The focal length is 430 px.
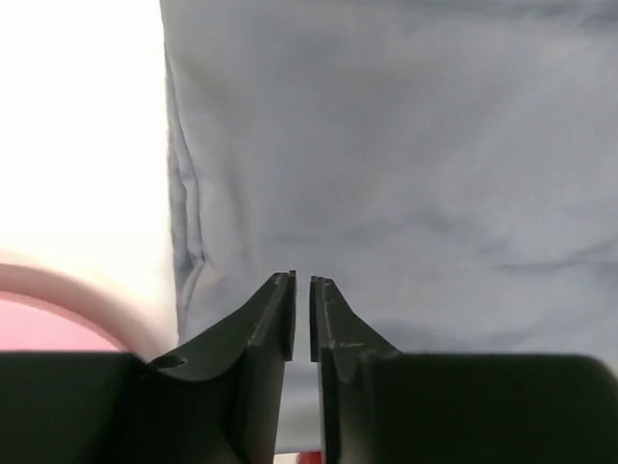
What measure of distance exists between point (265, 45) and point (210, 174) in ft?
0.23

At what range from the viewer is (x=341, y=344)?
3.36 inches

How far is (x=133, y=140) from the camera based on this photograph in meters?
0.22

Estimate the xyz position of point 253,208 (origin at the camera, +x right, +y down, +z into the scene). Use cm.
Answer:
(-3.1, -1.3, 23.9)

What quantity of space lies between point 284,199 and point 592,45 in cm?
19.1

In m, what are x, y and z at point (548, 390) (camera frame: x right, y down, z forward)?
(0.018, 0.012, 0.032)

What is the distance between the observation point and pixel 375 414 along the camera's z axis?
0.03 meters

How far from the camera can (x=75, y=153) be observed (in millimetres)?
213

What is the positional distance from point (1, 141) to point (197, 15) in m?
0.11

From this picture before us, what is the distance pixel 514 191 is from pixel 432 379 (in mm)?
266

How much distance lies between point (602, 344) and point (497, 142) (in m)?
0.24

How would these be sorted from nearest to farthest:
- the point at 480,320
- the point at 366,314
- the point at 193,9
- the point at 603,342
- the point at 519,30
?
the point at 193,9 < the point at 519,30 < the point at 366,314 < the point at 480,320 < the point at 603,342

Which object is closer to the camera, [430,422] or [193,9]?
[430,422]

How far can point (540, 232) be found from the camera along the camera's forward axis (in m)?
0.29

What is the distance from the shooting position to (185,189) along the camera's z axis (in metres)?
0.23

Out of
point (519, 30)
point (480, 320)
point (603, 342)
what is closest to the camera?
point (519, 30)

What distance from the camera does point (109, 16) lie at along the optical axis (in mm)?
189

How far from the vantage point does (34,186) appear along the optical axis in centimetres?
21.8

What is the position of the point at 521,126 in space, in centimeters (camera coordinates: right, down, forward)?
(12.5, -6.2, 24.6)

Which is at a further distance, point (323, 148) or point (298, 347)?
point (298, 347)

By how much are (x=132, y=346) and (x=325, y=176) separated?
166 millimetres

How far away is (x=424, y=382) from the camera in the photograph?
0.03 metres
